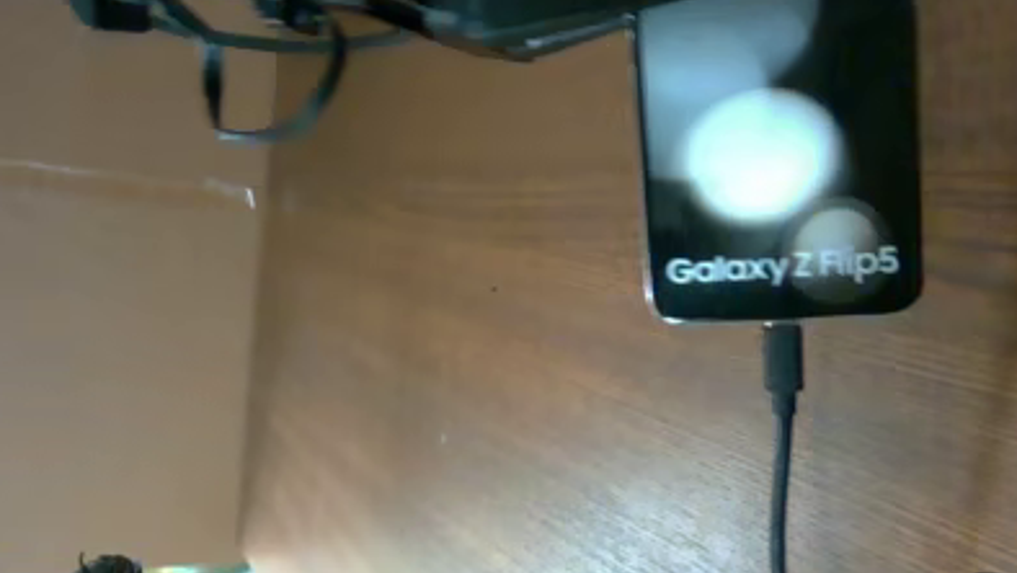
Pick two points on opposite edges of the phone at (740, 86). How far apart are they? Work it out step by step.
True size ≈ 6.7 cm
Endpoints: (642, 90), (915, 79)
Size in pixels = √((915 - 642)² + (90 - 79)²) = 273 px
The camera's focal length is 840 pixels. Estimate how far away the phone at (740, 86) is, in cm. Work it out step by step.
Depth = focal length × true size / size in pixels = 840 × 6.7 / 273 = 20.6 cm
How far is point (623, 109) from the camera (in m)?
0.367
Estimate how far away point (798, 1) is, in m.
0.208
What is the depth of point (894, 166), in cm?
20.5
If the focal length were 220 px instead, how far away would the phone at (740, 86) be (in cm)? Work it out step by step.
Depth = focal length × true size / size in pixels = 220 × 6.7 / 273 = 5.4 cm
